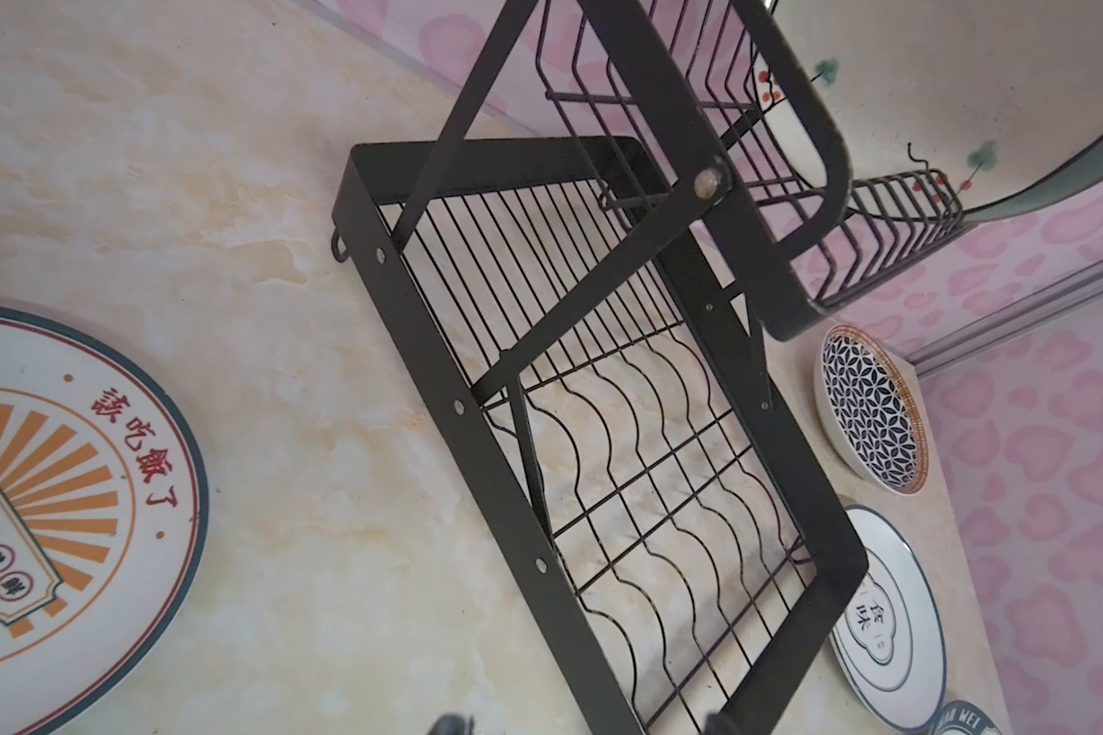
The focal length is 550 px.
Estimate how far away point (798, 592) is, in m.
0.505
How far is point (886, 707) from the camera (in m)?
0.503
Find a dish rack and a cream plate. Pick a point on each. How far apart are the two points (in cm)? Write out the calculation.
Dish rack: pixel (563, 398), depth ≈ 42.7 cm
Cream plate: pixel (888, 639), depth ≈ 55.2 cm
Gap across the image ≈ 38.9 cm
Depth gap = 55.2 - 42.7 = 12.5 cm
Straight-line distance = √(gap across the image² + depth gap²) = √(38.9² + 12.5²) = 40.9 cm
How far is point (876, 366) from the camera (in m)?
0.698
